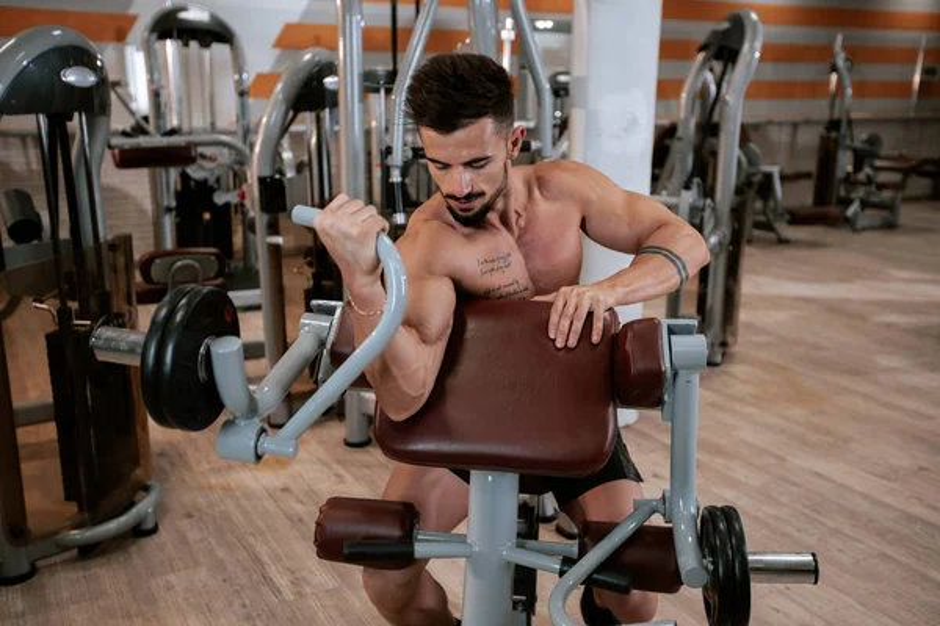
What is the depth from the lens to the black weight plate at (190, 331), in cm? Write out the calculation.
Edges: (210, 286), (192, 430)
Actual span across the view ≈ 18.3 cm
Span in the image = √((210 − 192)² + (430 − 286)²) = 145 px
Focal length ≈ 830 px
Distance from the camera = focal length × actual span / span in the image = 830 × 18.3 / 145 = 104.8 cm
